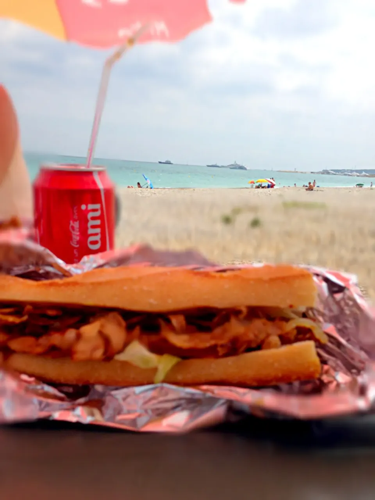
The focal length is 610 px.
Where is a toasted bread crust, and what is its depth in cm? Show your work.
Location: (184, 370)
Opposite edges: (6, 368), (319, 365)
Apparent size = √((319 - 6)² + (368 - 365)²) = 313 px
Physical size ≈ 20.5 cm
Distance = focal length × physical size / apparent size = 610 × 20.5 / 313 = 40.0 cm
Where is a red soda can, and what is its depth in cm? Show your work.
Location: (74, 210)
Opposite edges: (66, 165), (81, 258)
Apparent size = √((81 - 66)² + (258 - 165)²) = 94 px
Physical size ≈ 7.5 cm
Distance = focal length × physical size / apparent size = 610 × 7.5 / 94 = 48.7 cm
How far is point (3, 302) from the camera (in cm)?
41.8
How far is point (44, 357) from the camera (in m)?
0.41
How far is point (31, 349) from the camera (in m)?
0.41
